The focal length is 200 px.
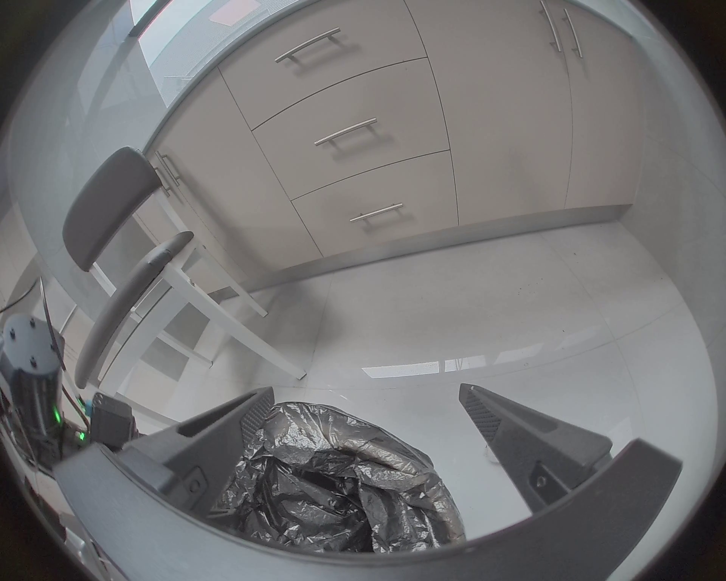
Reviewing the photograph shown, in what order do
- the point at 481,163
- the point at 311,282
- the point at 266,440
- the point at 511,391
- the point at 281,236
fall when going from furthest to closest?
the point at 311,282 > the point at 281,236 > the point at 481,163 > the point at 511,391 > the point at 266,440

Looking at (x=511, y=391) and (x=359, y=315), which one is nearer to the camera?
(x=511, y=391)

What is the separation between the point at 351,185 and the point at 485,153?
0.357 meters

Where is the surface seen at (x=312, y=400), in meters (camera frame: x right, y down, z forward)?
(-0.129, 0.279, 0.452)

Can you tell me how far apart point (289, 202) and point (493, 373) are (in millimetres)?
682

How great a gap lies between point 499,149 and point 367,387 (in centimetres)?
66.8

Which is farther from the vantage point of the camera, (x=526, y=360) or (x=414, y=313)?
(x=414, y=313)

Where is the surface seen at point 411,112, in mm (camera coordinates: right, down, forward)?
(109, -396, 338)

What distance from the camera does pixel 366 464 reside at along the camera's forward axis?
13.5cm

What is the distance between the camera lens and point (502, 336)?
1.282 feet

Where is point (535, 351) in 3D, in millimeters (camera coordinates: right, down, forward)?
(383, 135, 335)

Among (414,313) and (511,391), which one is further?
(414,313)

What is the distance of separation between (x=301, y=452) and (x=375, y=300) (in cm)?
49.2

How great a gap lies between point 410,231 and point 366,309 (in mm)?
273

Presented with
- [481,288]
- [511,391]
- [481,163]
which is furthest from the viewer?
[481,288]

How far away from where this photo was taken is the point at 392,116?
0.349 meters

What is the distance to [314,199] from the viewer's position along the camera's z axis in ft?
1.709

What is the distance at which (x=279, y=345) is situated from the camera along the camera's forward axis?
2.037ft

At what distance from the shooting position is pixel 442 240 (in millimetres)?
645

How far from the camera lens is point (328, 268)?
0.797m

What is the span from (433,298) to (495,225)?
1.144ft

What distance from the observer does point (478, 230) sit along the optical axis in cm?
59.4

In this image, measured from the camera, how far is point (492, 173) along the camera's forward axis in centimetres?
40.9
